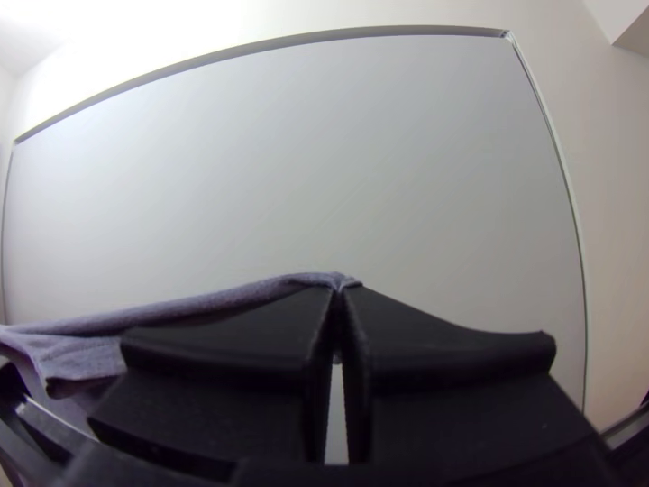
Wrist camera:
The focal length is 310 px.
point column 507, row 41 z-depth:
62.0 centimetres
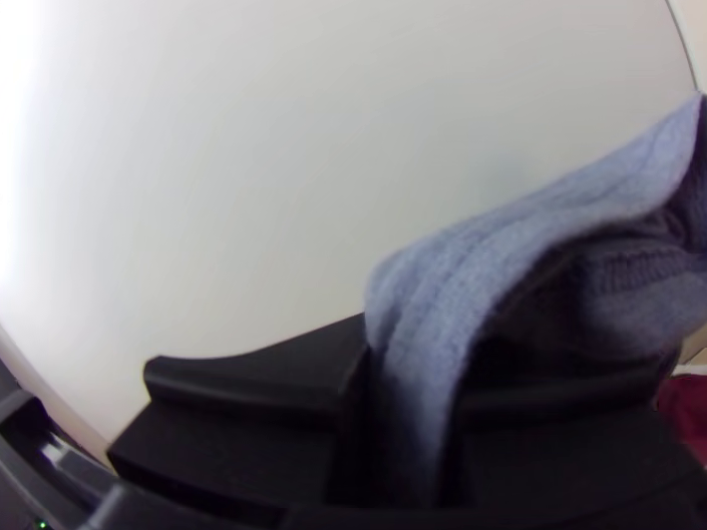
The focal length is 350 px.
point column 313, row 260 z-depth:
41.2 centimetres
